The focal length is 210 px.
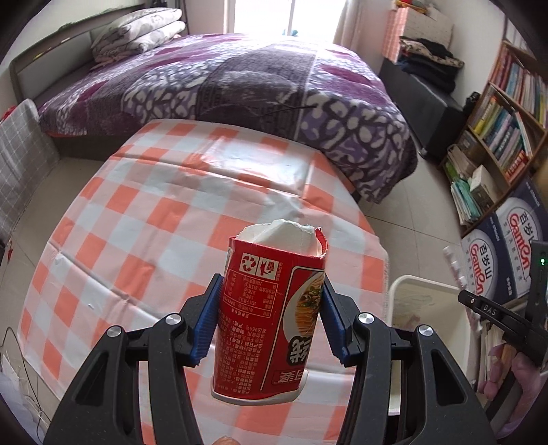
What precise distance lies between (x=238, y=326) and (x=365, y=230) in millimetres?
321

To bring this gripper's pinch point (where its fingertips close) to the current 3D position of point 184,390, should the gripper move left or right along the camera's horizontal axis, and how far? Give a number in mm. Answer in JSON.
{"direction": "left", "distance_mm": 27}

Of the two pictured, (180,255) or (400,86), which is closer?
(180,255)

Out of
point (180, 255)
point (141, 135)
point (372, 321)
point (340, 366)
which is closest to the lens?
point (372, 321)

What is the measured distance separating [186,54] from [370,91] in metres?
0.798

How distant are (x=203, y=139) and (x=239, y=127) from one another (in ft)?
0.312

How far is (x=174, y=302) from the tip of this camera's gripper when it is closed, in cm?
17.9

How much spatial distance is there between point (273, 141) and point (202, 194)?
0.201 m

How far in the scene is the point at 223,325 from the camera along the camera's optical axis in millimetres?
95

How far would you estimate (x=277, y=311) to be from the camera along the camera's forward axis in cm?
9.0

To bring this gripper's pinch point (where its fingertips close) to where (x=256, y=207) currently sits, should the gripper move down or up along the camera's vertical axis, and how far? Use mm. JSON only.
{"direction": "up", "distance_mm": 65}

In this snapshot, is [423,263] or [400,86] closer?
[423,263]

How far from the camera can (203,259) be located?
0.278 metres

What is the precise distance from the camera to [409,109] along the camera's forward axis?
107.0 centimetres

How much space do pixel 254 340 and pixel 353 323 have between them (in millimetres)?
45

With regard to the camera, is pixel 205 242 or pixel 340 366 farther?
pixel 205 242

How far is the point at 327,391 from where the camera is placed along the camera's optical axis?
0.194m

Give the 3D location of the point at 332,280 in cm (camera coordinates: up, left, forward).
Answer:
(-7.4, -8.7, 27.6)

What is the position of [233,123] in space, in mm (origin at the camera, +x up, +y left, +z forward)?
(251, 89, 463)

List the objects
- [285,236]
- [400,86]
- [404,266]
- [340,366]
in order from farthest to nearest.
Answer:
[400,86]
[404,266]
[340,366]
[285,236]

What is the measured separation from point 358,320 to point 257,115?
48.0 cm

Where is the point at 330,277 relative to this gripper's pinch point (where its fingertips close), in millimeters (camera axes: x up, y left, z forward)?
(-36, -84, 148)

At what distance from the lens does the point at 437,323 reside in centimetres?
32.2

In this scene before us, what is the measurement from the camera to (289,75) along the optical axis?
468mm

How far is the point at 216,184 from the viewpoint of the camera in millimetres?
339

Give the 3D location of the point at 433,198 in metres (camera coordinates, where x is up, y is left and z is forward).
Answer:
(0.138, -0.789, 0.791)

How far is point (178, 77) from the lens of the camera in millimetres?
454
